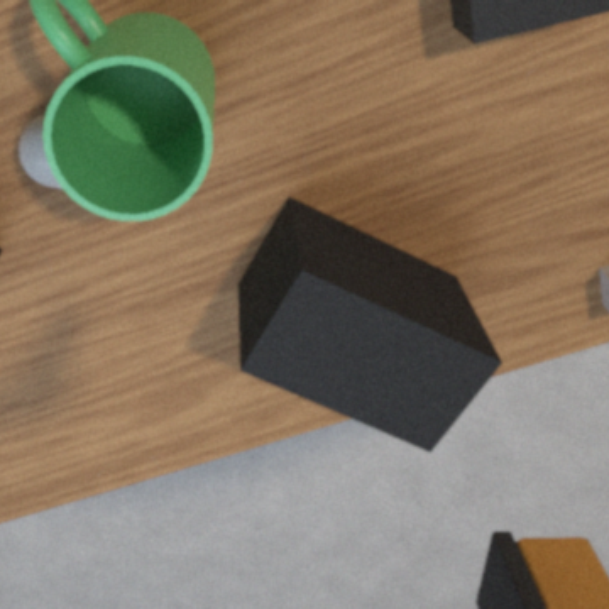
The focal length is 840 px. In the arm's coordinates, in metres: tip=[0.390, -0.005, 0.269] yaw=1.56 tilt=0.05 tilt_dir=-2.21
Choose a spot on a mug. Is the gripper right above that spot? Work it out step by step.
Mug: at (127, 110)
Going straight down, the gripper lands at: (185, 89)
Gap right in the picture ≈ -0.034 m
Gap up in the picture ≈ -0.034 m
Picture right, in the arm's axes = (cos(yaw), sin(yaw)) = (cos(1.56), sin(1.56)) = (0.011, 1.000)
Picture up, in the arm's axes = (-sin(yaw), cos(yaw)) = (-1.000, 0.011)
Move = gap right × picture right + gap up × picture up = -0.034 × (0.011, 1.000) + (-0.034) × (-1.000, 0.011) = (0.034, -0.034) m
Goal = tip + move = (0.390, -0.005) + (0.034, -0.034) = (0.424, -0.039) m
Distance to move = √(0.034² + (-0.034)²) = 0.048 m
Lined up (within 0.02 m)? 0.048 ≥ 0.02, so no
